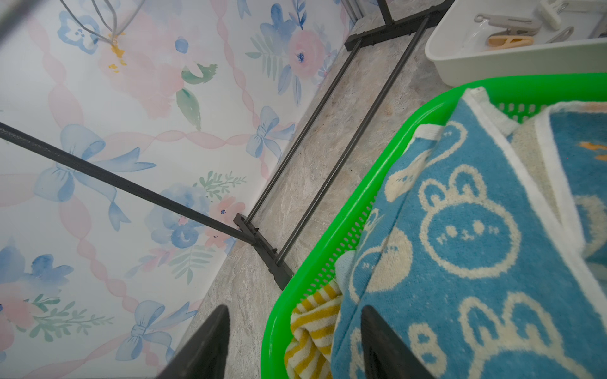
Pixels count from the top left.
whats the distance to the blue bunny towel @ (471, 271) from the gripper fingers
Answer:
105 mm
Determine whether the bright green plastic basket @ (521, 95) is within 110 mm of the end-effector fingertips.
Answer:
no
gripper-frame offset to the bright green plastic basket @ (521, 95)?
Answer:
197 mm right, then 75 mm up, then 142 mm forward
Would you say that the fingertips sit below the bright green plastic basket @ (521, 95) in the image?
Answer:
yes
